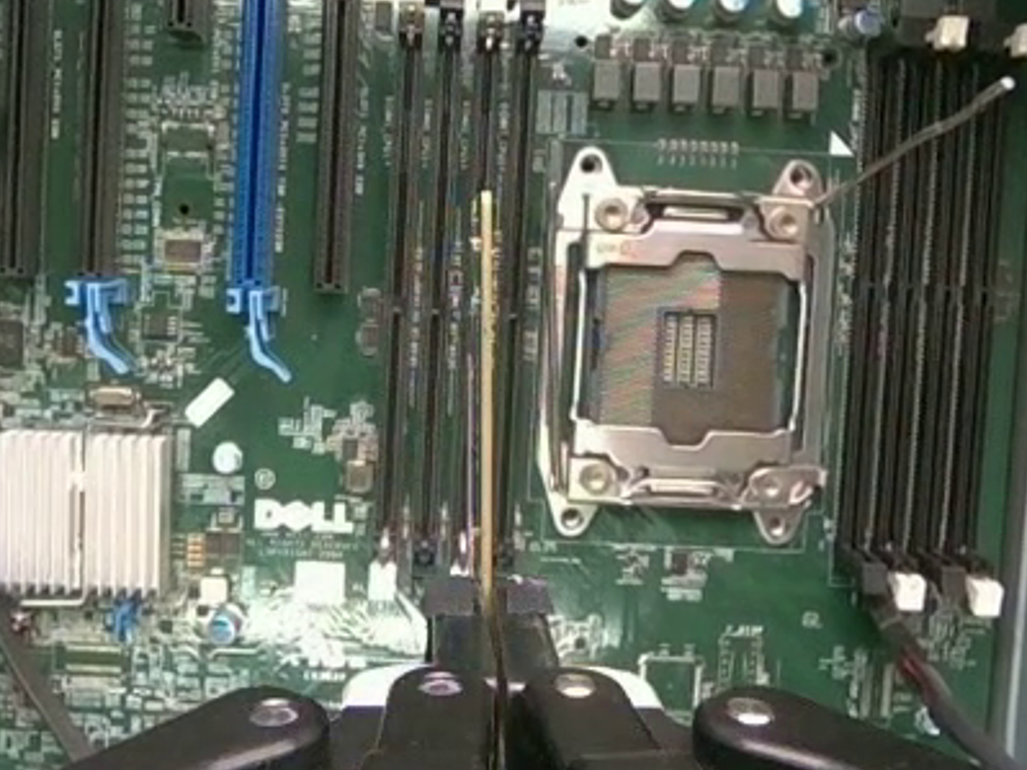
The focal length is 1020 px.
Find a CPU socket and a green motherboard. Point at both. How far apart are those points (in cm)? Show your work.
CPU socket: at (688, 305), depth ≈ 26.9 cm
Green motherboard: at (294, 544), depth ≈ 27.3 cm
Difference in the image plane ≈ 12.3 cm
Depth difference = 27.3 − 26.9 = 0.4 cm
Total distance = √(difference in the image plane² + depth difference²) = √(12.3² + 0.4²) = 12.3 cm
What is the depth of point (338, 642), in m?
0.274
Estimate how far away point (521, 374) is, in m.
0.271
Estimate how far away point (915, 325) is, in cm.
27.0
